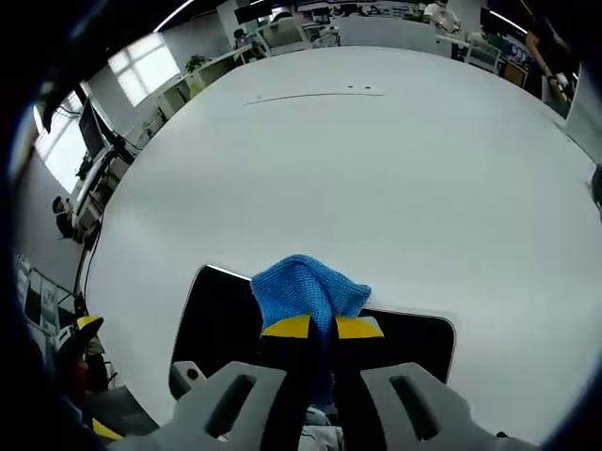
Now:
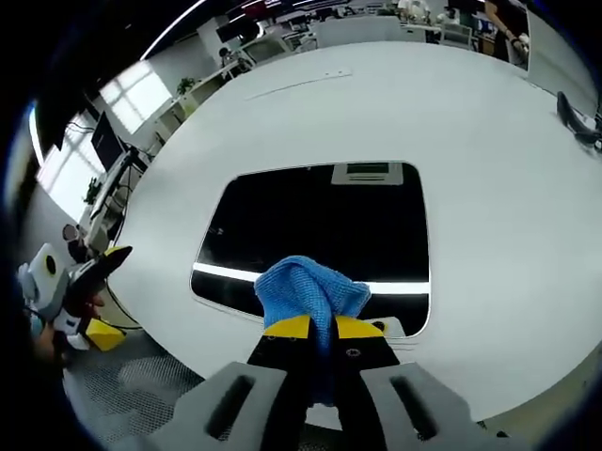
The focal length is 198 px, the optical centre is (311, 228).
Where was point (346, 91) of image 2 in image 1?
[381, 128]
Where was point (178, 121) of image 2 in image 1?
[182, 99]
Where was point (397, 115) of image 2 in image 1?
[451, 200]
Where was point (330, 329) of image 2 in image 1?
on the gripper
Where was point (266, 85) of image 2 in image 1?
[272, 86]
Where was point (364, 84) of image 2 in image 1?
[405, 118]
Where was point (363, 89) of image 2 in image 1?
[404, 130]
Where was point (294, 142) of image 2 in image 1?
[298, 224]
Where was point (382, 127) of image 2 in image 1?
[431, 227]
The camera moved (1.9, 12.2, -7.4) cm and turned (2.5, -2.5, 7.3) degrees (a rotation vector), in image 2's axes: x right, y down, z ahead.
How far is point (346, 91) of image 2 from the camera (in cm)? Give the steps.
In image 1: (381, 128)
Lens distortion: too large to triangulate
Estimated depth: about 30.0 cm
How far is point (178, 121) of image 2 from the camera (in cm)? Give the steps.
In image 1: (182, 99)
Lens distortion: too large to triangulate
Estimated depth: about 361.4 cm
